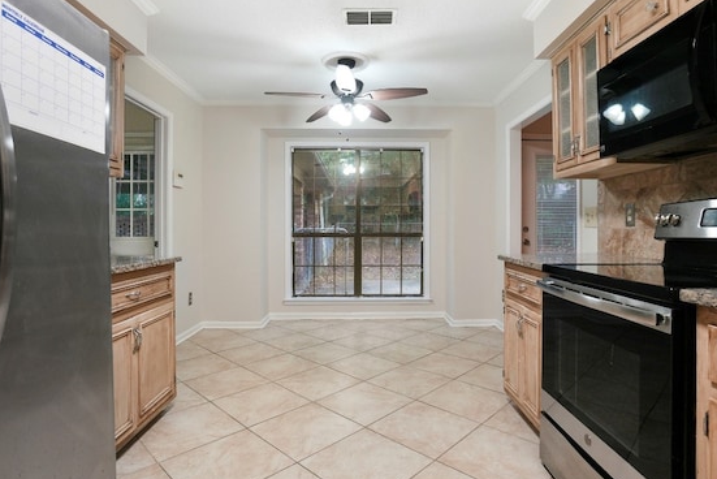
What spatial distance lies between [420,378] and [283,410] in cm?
104

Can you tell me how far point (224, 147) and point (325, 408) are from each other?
10.1 ft

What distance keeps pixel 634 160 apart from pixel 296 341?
312cm

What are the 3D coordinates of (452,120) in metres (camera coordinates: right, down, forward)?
(1.10, -1.38, 4.05)

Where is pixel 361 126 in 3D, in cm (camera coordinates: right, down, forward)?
(4, -128, 400)

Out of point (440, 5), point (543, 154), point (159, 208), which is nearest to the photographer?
point (440, 5)

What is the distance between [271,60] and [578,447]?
3312mm

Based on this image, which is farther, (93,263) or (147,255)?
(147,255)

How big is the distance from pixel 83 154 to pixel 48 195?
20 cm

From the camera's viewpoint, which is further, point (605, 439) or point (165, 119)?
point (165, 119)

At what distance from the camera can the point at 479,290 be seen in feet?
13.4

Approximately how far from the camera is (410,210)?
4.56 meters

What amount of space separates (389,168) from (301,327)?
223cm

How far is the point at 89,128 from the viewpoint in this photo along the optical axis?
1217mm

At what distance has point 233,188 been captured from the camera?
13.4ft

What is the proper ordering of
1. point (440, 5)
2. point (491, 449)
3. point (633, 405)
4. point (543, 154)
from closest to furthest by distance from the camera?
point (633, 405)
point (491, 449)
point (440, 5)
point (543, 154)

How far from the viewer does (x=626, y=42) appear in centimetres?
160

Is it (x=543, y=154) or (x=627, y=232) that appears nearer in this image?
(x=627, y=232)

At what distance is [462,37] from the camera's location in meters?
2.63

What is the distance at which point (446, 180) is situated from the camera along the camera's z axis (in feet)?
14.2

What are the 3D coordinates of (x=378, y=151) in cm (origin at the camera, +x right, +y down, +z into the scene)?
(26, -113, 452)

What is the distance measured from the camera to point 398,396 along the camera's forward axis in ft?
7.86

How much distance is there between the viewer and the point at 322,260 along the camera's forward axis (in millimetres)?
4632
